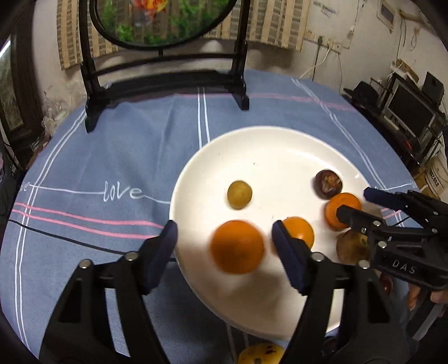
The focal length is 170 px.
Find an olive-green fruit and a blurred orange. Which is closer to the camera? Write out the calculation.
Olive-green fruit: pixel (239, 195), depth: about 16.8 cm
Blurred orange: pixel (237, 246), depth: about 12.1 cm
Compare the depths: 12.1 < 16.8
Closer: blurred orange
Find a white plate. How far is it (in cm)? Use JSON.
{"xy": [280, 146], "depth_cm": 23.3}
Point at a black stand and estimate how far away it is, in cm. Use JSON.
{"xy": [165, 81], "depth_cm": 31.7}
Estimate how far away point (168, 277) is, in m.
0.131
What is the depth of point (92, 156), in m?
0.220
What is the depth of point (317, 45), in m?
0.736
